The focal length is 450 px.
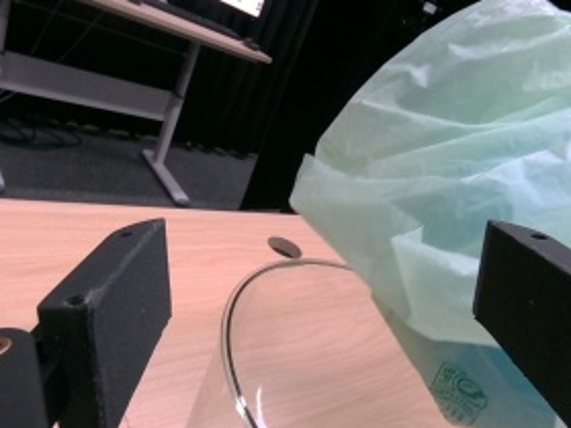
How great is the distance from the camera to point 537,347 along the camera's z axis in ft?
0.29

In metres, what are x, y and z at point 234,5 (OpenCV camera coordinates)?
(-0.268, -1.092, 2.323)

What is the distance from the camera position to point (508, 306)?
0.10m

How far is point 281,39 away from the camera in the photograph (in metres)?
2.71

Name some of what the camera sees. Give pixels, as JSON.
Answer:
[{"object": "glass bowl", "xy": [260, 379]}]

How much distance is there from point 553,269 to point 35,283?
1.254ft

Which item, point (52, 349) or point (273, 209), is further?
point (273, 209)

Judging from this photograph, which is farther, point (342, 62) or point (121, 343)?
point (342, 62)

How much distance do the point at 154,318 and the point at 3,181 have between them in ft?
6.03

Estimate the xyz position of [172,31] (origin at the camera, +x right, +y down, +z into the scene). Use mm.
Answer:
(-443, -716, 1745)

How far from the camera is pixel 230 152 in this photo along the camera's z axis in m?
3.01

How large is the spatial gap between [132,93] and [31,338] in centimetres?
221.2

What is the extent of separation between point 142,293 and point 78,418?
2.3 cm

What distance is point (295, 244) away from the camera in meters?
0.62

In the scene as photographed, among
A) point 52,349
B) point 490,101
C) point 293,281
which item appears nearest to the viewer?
point 52,349

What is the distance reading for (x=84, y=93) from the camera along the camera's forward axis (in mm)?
1954

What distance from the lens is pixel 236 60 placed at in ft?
8.68

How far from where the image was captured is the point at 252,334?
224 mm
